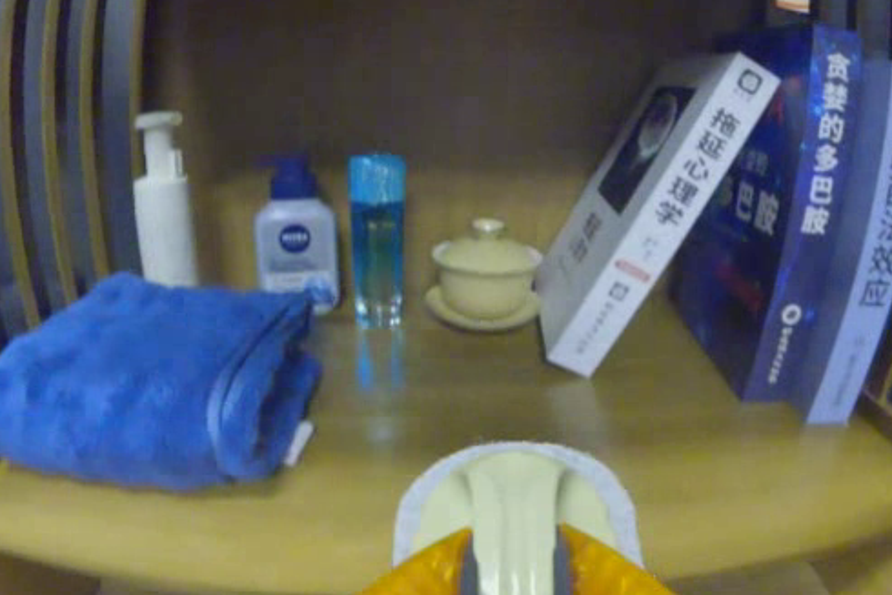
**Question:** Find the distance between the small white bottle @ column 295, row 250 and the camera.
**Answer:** Estimated at 41.9 centimetres.

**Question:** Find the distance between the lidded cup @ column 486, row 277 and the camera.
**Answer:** Estimated at 40.6 centimetres.

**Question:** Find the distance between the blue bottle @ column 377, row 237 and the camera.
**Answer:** Estimated at 41.1 centimetres.

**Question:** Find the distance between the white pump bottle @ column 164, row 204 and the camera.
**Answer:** Estimated at 36.8 centimetres.

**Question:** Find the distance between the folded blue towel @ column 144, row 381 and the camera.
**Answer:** Estimated at 23.3 centimetres.

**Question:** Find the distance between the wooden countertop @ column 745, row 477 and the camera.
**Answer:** Estimated at 28.7 centimetres.

